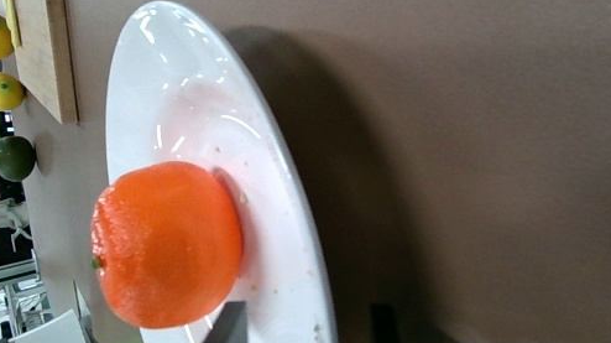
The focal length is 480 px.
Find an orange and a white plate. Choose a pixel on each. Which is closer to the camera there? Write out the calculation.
Orange: pixel (166, 229), depth ≈ 19.2 cm
White plate: pixel (184, 102), depth ≈ 22.3 cm
Compare the depths: 19.2 < 22.3
Closer: orange
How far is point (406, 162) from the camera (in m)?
0.138
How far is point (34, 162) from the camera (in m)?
0.856
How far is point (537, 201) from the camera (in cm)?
10.8
